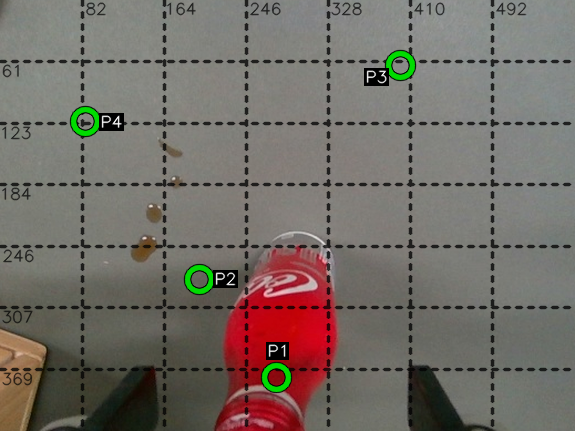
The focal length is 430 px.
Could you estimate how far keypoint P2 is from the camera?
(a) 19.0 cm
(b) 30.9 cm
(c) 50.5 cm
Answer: (b) 30.9 cm
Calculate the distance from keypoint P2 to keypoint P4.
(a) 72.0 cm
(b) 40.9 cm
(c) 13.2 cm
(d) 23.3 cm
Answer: (c) 13.2 cm
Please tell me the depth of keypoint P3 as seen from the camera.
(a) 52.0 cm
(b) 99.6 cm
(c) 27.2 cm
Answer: (c) 27.2 cm
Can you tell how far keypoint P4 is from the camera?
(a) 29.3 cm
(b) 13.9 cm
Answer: (a) 29.3 cm
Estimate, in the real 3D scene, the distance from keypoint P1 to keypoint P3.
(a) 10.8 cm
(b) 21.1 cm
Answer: (b) 21.1 cm
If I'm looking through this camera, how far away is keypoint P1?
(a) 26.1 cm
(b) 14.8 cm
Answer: (b) 14.8 cm
